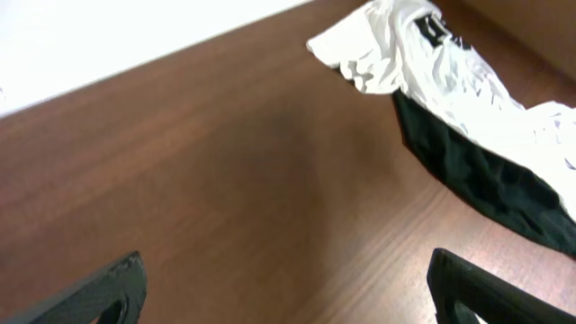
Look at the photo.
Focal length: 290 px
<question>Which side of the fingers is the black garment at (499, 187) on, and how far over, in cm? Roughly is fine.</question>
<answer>right: 30</answer>
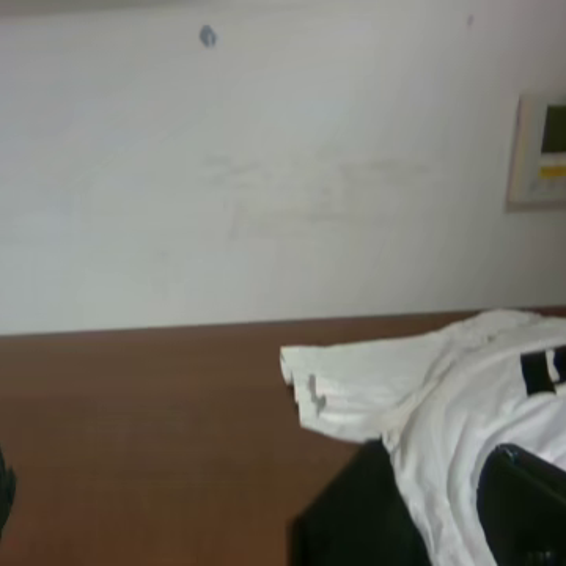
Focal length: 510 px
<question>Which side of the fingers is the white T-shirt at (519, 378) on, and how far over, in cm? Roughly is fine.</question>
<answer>right: 24</answer>
